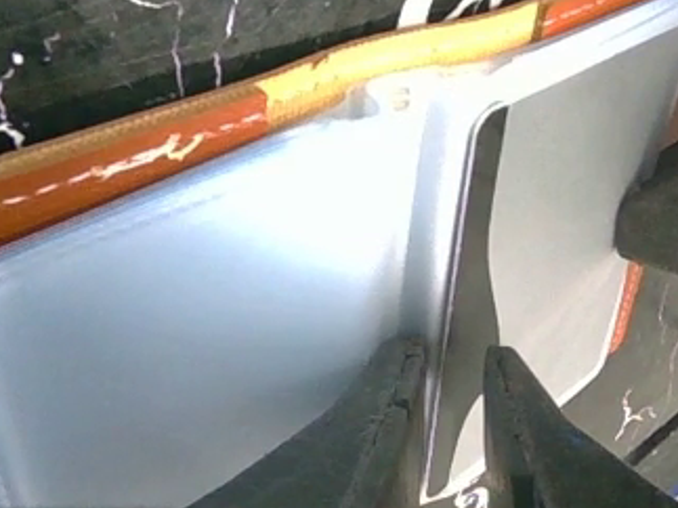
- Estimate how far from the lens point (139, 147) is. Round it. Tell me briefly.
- 10 cm.
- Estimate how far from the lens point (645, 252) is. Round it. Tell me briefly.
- 16 cm.
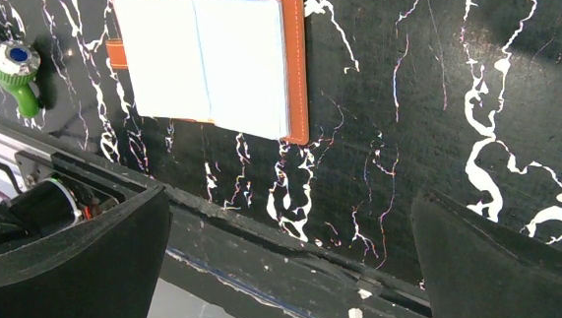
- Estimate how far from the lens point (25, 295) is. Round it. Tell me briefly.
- 7 cm.
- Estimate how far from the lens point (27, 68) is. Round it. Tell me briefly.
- 41 cm.
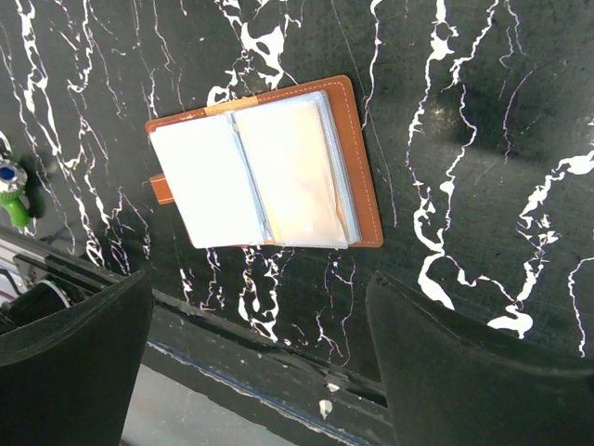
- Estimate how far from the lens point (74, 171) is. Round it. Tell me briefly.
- 37 cm.
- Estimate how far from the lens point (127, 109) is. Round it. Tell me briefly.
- 30 cm.
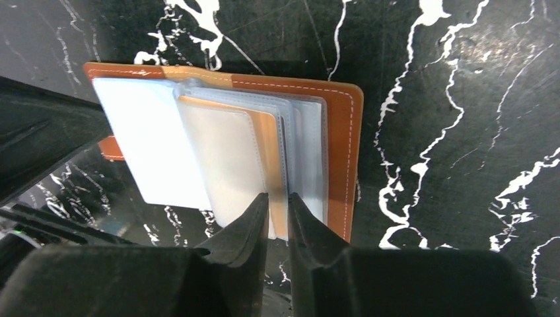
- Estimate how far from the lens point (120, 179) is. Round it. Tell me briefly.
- 23 cm.
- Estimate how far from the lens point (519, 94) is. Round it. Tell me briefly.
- 10 cm.
